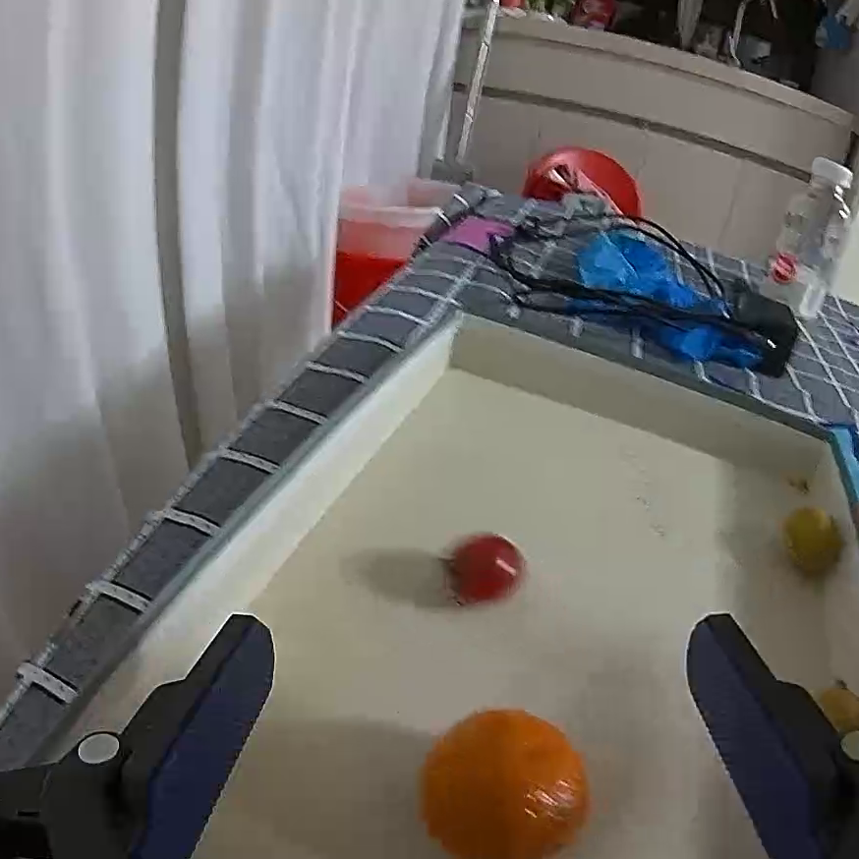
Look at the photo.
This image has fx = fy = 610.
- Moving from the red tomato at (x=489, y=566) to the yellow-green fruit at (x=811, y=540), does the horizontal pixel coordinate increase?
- yes
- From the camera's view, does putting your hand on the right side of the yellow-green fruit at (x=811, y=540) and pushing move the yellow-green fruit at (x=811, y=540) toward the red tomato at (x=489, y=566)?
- yes
